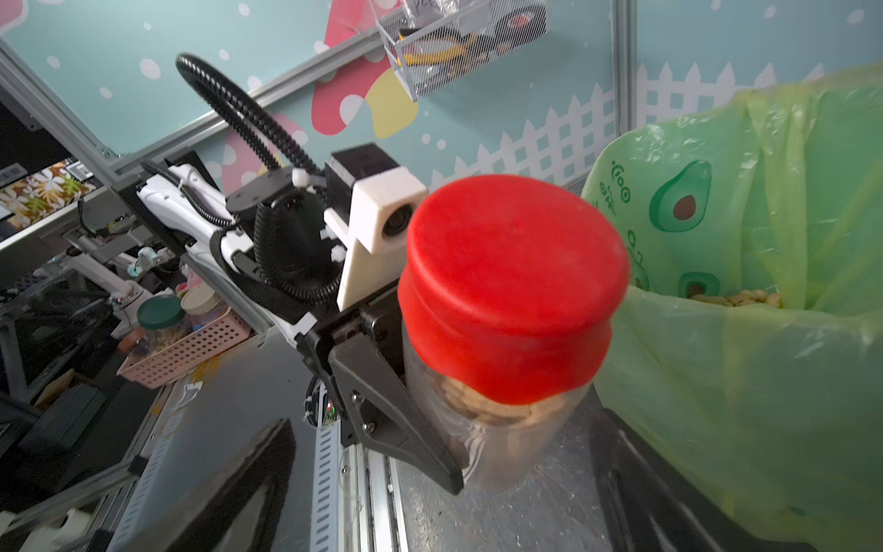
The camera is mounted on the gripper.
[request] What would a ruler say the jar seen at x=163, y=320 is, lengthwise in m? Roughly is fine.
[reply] roughly 0.11 metres
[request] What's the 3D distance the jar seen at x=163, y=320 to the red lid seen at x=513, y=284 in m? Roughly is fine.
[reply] roughly 0.85 metres
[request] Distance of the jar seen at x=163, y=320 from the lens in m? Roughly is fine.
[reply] roughly 0.66 metres
